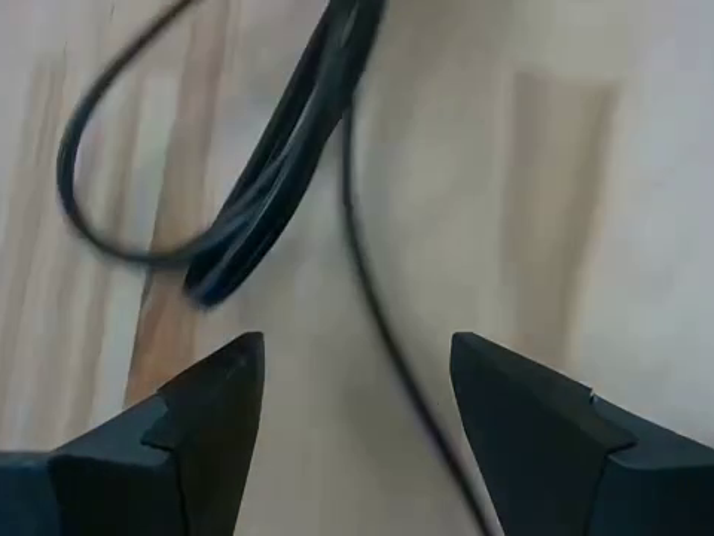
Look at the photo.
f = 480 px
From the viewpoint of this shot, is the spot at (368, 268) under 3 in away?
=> no
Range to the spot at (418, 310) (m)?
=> about 0.137 m
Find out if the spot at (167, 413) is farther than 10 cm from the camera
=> no
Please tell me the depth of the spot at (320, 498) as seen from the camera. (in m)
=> about 0.127 m
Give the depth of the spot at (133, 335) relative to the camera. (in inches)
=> about 4.9 in
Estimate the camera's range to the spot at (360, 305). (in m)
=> about 0.135 m
